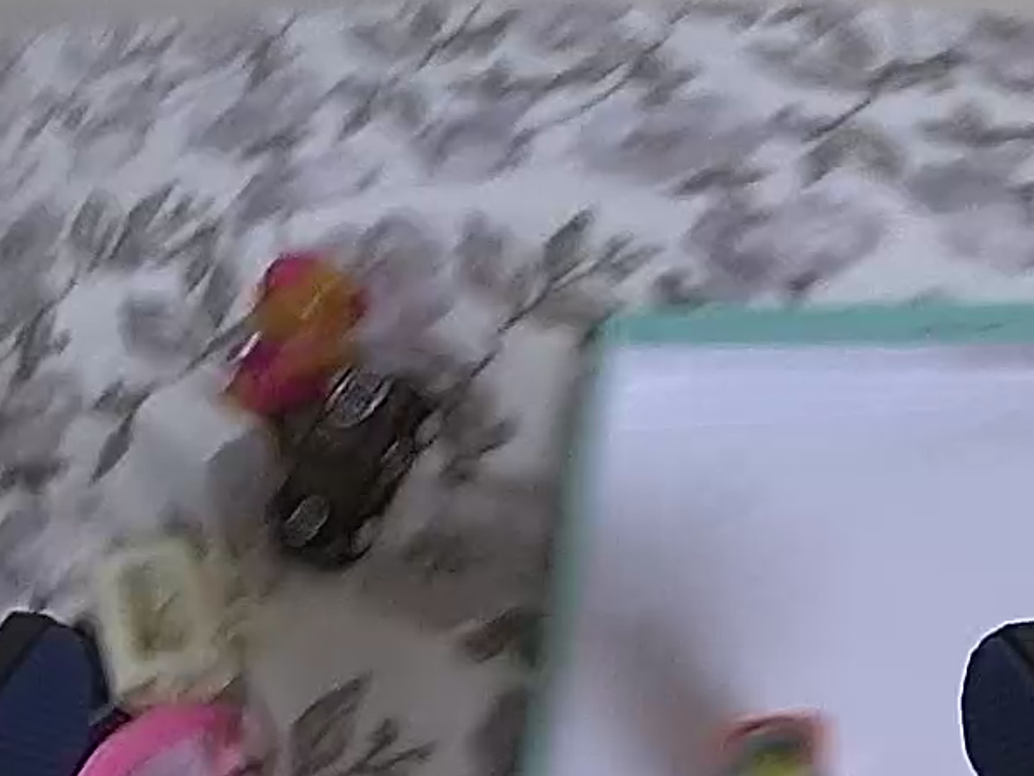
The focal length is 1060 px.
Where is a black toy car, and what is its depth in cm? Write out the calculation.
Pixel: (359, 438)
Edges: (287, 552), (386, 375)
Size in the image = sqrt((386 - 287)^2 + (552 - 375)^2) = 203 px
Real size ≈ 6.5 cm
Distance from the camera = focal length * real size / size in the image = 1060 * 6.5 / 203 = 33.9 cm
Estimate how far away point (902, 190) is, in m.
0.385
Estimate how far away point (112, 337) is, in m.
0.425
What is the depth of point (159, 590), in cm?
30.7
